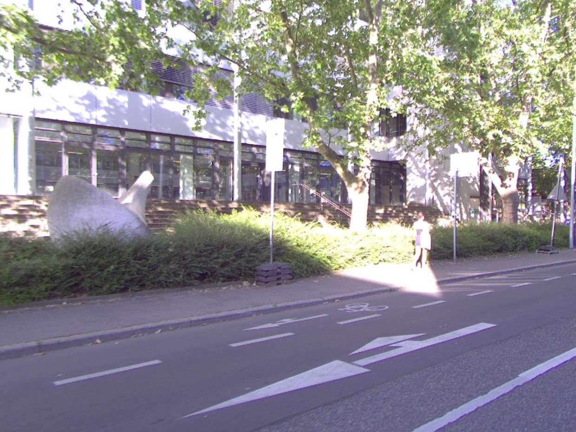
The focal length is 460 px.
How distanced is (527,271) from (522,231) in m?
5.61

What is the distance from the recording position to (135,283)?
866 centimetres

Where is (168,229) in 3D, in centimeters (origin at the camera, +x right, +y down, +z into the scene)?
(-247, 27, 955)

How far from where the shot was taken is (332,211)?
22729mm

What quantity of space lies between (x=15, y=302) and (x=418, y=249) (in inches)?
383

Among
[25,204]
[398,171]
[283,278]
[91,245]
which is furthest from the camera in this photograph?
[398,171]

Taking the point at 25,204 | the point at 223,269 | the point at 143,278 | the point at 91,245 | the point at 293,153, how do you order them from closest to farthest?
the point at 91,245
the point at 143,278
the point at 223,269
the point at 25,204
the point at 293,153

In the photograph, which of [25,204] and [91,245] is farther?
[25,204]

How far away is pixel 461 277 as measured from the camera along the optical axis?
11960 millimetres

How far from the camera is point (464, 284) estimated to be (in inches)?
422

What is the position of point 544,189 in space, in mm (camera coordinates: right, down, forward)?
(33678, -3434, 60093)

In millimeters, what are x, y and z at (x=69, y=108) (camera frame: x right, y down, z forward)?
(-9298, -4421, 19832)

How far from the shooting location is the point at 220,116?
80.2 ft

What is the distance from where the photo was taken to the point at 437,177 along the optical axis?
3059cm

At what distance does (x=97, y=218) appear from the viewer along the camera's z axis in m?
8.86

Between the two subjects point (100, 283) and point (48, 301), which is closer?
point (48, 301)

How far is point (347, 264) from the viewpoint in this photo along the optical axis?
12280 mm

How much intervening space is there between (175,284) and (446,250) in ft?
31.8

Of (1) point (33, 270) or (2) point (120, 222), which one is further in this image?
(2) point (120, 222)

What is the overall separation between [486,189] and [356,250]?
24.2m

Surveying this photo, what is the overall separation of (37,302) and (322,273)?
6.28 m

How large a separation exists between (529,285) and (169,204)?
499 inches

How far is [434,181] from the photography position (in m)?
30.7
